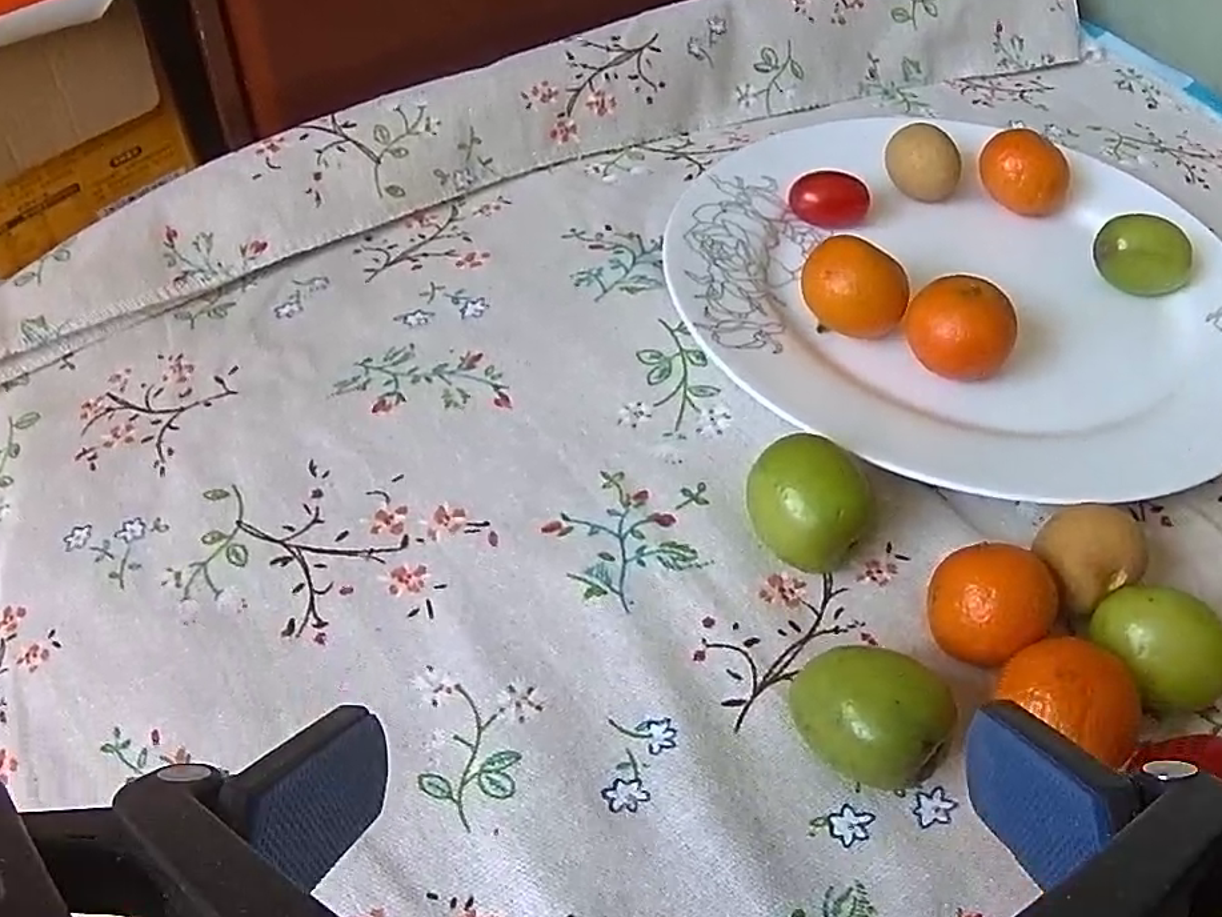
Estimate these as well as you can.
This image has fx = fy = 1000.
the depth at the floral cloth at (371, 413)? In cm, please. About 27.2cm.
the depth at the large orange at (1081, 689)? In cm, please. About 18.7cm.
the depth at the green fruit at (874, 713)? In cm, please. About 18.8cm.
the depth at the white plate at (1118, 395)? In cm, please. About 27.3cm.
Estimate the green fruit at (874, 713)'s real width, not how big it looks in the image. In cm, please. About 3.2cm.
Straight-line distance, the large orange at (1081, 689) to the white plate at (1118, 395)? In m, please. About 0.119m.
